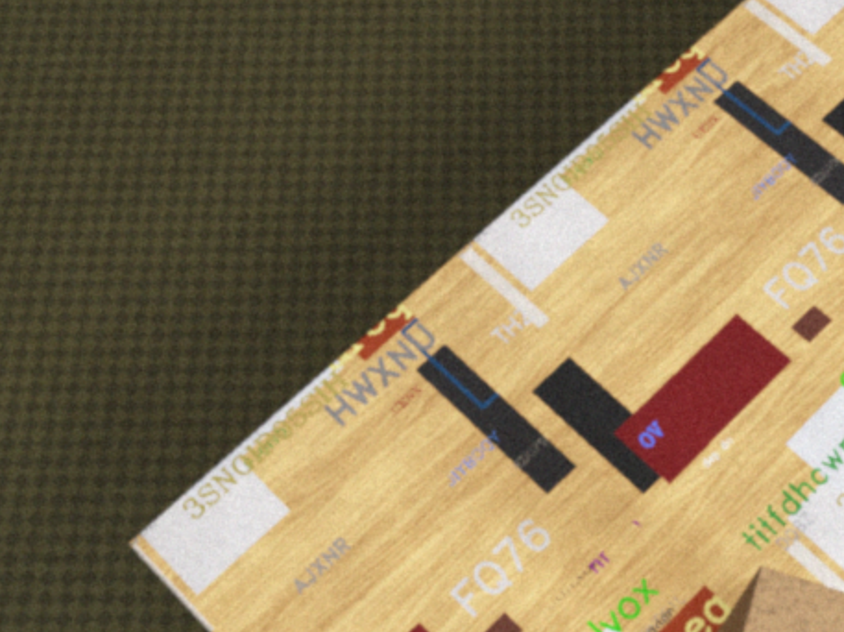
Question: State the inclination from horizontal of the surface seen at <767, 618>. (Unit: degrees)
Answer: 0

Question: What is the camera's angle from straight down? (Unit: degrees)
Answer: 26

